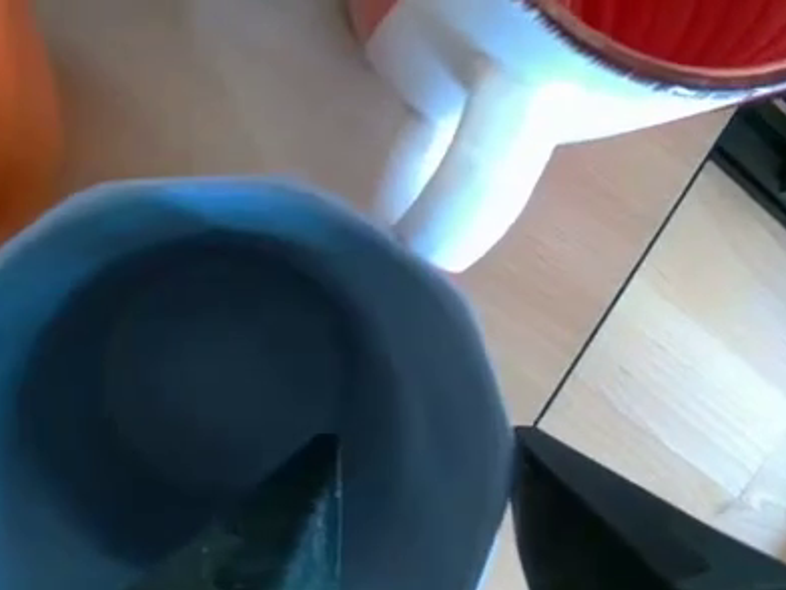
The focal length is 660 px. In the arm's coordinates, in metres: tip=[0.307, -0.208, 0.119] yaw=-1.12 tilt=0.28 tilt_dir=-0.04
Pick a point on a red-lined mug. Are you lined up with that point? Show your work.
Red-lined mug: pixel (528, 77)
Spot straight below the gripper: (341, 371)
Gap right in the image: about 0.012 m
Gap up in the image: about 0.061 m
Image right, in the arm's axes = (cos(yaw), sin(yaw)) = (cos(-1.12), sin(-1.12)) = (0.436, -0.900)
Image up, in the arm's axes = (-sin(yaw), cos(yaw)) = (0.900, 0.436)
Move = gap right * image right + gap up * image up = 0.012 * (0.436, -0.900) + 0.061 * (0.900, 0.436) = (0.060, 0.016) m
New position = tip + move = (0.307, -0.208) + (0.060, 0.016) = (0.367, -0.192) m
Length of the move = sqrt(0.060^2 + 0.016^2) = 0.062 m
Lined up (within 0.02 m)? 0.062 >= 0.02, so no
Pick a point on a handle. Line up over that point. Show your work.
Handle: pixel (462, 213)
Spot straight below the gripper: (341, 371)
Gap right in the image: about 0.006 m
Gap up in the image: about 0.043 m
Image right, in the arm's axes = (cos(yaw), sin(yaw)) = (cos(-1.12), sin(-1.12)) = (0.436, -0.900)
Image up, in the arm's axes = (-sin(yaw), cos(yaw)) = (0.900, 0.436)
Move = gap right * image right + gap up * image up = 0.006 * (0.436, -0.900) + 0.043 * (0.900, 0.436) = (0.041, 0.013) m
New position = tip + move = (0.307, -0.208) + (0.041, 0.013) = (0.348, -0.195) m
Length of the move = sqrt(0.041^2 + 0.013^2) = 0.043 m
Already lined up (within 0.02 m)? 0.043 >= 0.02, so no
